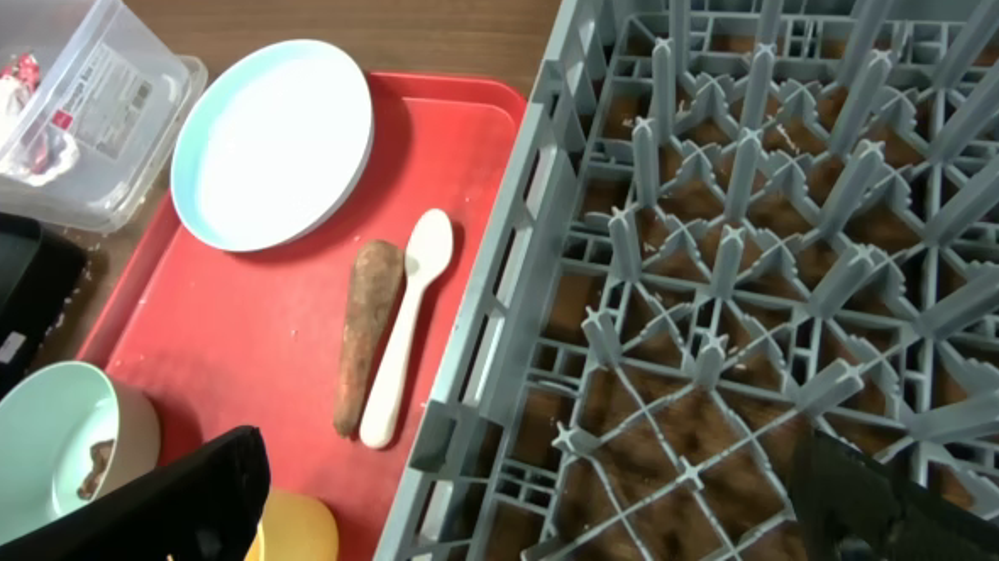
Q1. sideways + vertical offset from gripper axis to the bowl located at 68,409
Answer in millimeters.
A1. left: 318 millimeters, then down: 181 millimeters

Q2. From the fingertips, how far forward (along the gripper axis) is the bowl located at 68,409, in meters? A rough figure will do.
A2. about 0.22 meters

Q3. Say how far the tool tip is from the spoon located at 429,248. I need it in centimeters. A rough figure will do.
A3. about 29 centimeters

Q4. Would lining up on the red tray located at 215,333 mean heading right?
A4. no

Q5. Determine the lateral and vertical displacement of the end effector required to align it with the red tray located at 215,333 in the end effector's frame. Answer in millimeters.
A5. left: 231 millimeters, then down: 147 millimeters

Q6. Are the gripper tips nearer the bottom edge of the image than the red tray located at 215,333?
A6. yes

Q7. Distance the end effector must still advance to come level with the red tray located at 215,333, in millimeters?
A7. about 267 millimeters

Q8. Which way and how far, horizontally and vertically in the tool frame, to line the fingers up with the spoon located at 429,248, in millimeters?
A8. left: 69 millimeters, then down: 80 millimeters

